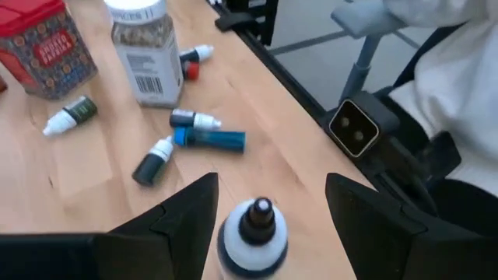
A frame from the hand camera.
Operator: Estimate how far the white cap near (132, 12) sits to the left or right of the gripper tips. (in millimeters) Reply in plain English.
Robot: Lining my fingers up with the white cap near (132, 12) takes a sideways move of 97 mm left.
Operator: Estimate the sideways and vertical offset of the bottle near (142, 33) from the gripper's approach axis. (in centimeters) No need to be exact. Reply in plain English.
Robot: The alignment correction needed for the bottle near (142, 33) in the end effector's frame is 9 cm left and 7 cm up.
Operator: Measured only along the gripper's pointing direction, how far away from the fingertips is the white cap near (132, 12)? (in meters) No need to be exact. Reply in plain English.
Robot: Along the gripper's pointing direction, the white cap near (132, 12) lies ahead of the fingertips by 0.11 m.
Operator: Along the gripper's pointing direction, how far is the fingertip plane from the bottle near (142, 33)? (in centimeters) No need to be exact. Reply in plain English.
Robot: The remaining forward travel before the fingers are even with the bottle near (142, 33) is 11 cm.
